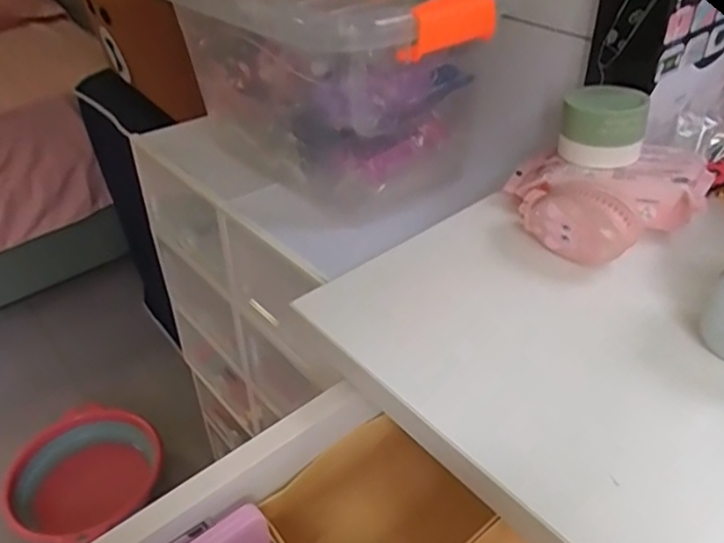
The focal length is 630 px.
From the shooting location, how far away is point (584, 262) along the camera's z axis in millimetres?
476

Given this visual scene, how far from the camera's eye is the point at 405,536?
499 millimetres

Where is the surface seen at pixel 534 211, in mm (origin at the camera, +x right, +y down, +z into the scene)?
(132, -46, 481)

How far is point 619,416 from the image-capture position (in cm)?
41.5

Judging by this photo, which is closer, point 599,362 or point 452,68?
point 599,362

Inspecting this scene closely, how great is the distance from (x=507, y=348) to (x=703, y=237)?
0.195 metres

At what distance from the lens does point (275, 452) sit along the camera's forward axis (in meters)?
0.415

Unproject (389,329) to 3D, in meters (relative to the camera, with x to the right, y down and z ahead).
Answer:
(0.020, 0.042, 0.450)

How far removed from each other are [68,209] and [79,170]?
0.366 feet

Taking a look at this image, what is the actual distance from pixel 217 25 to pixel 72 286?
1.249 meters

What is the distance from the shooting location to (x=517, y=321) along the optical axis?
0.453 m

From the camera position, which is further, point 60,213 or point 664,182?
point 60,213

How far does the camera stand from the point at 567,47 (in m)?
0.611

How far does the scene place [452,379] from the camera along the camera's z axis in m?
0.431

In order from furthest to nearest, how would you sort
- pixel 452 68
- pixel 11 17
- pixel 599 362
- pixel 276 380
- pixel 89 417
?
pixel 11 17, pixel 89 417, pixel 276 380, pixel 452 68, pixel 599 362

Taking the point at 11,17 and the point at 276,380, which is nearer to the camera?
the point at 276,380

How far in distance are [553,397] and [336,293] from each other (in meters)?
0.167

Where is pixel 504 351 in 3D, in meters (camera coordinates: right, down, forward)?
(0.100, 0.056, 0.443)

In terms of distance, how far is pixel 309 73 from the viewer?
54.8cm

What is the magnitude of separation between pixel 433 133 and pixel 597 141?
167mm

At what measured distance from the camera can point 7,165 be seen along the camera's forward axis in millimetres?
1387

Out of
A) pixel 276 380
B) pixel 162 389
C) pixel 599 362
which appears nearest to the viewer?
pixel 599 362

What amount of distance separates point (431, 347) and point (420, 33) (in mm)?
236
